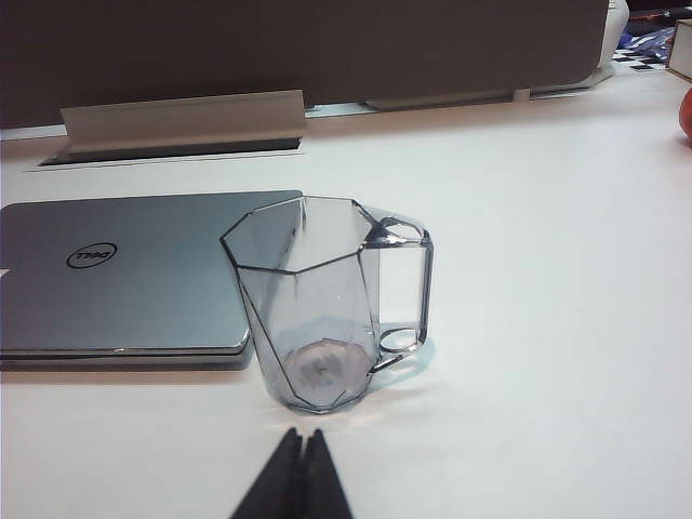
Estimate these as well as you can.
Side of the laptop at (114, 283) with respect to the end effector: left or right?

Left.

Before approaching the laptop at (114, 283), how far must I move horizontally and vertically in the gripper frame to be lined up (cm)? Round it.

Left: 18 cm and down: 13 cm.

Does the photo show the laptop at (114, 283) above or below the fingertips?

Above.

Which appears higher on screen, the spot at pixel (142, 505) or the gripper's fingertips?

The gripper's fingertips.

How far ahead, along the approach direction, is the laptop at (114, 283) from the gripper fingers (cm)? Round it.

24 cm.

